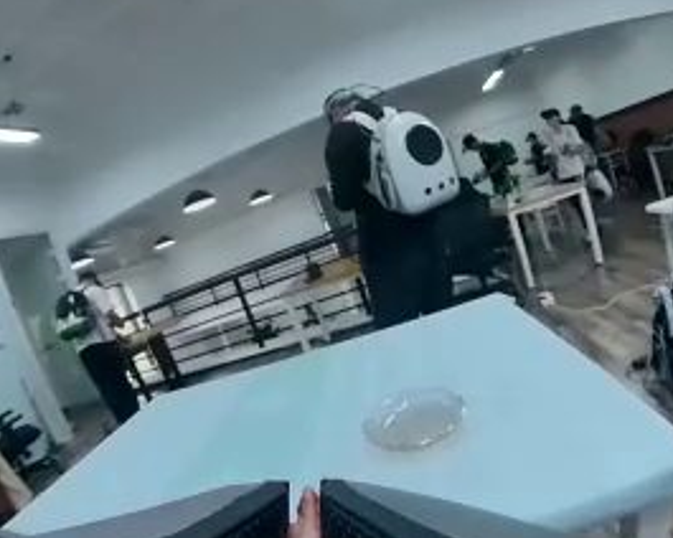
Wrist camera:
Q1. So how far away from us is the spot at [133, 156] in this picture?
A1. 136.7 in

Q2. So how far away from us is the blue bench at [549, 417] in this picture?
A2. 18.5 in

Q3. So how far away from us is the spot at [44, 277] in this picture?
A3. 142.7 in

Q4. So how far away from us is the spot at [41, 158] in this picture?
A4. 136.4 in

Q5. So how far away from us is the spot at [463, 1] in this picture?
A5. 120.7 in

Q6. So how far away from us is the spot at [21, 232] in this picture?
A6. 126.1 in

